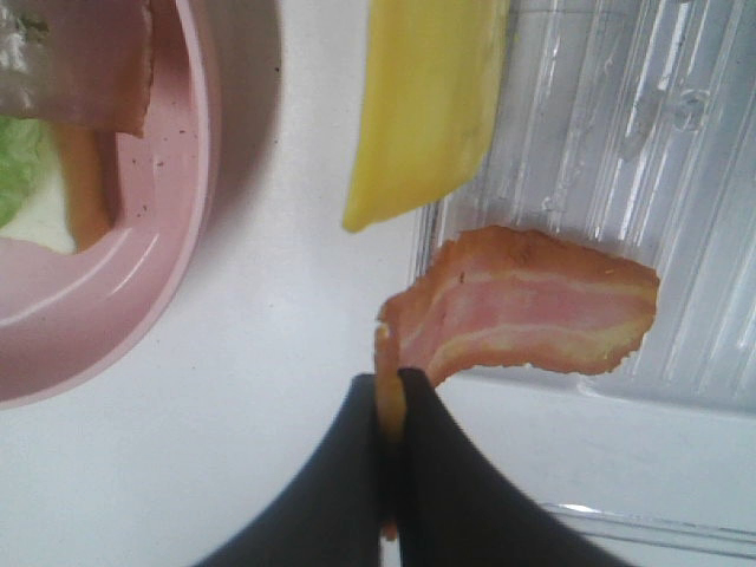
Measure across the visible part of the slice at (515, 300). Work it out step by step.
Actual span ≈ 4.2 cm
Opposite edges: (511, 229), (520, 363)
Span in the image = √((520 − 511)² + (363 − 229)²) = 134 px
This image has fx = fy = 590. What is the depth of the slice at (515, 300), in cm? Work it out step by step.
Depth = focal length × actual span ÷ span in the image = 590 × 4.2 ÷ 134 = 18.5 cm
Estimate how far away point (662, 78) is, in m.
0.160
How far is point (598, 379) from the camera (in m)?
0.199
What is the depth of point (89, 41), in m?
0.138
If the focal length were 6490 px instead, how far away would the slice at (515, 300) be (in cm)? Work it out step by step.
Depth = focal length × actual span ÷ span in the image = 6490 × 4.2 ÷ 134 = 203.4 cm
